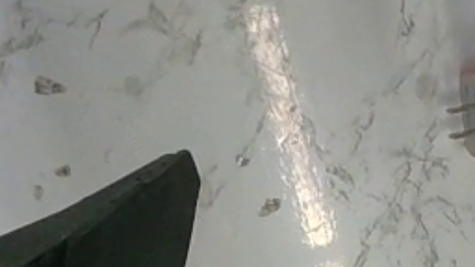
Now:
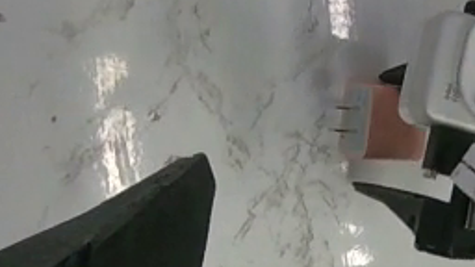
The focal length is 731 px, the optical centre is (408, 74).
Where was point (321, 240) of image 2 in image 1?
[448, 259]
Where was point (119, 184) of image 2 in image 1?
[216, 238]
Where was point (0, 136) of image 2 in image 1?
hidden
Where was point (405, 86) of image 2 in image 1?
moved
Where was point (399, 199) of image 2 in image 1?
moved
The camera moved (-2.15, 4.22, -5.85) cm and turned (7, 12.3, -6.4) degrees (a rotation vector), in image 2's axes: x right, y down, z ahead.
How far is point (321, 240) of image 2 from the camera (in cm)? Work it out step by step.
Same point in image 1: (448, 259)
Lens distortion: small
Corrected for the turn = (448, 259) rotated by (-7, -12.3, 6.4) degrees = (261, 356)
Parallax in y = 356 − 240 = 116 px
Pixels from centre = 356 − 74 = 282 px
Depth = (focal length × move down − pixels from centre × move ahead) ÷ parallax = (731 × 4.22 − 282 × (-5.85)) ÷ 116 = (3084.82 − (-1649.7)) ÷ 116 = 4734.52 ÷ 116 = 40.8 cm
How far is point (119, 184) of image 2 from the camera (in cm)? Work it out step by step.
Same point in image 1: (216, 238)
Lens distortion: small
Corrected for the turn = (216, 238) rotated by (-7, -12.3, 6.4) degrees = (-1, 320)
Parallax in y = 320 − 184 = 136 px
Pixels from centre = 320 − 74 = 246 px
Depth = (focal length × move down − pixels from centre × move ahead) ÷ parallax = (731 × 4.22 − 246 × (-5.85)) ÷ 136 = (3084.82 − (-1439.1)) ÷ 136 = 4523.92 ÷ 136 = 33.3 cm
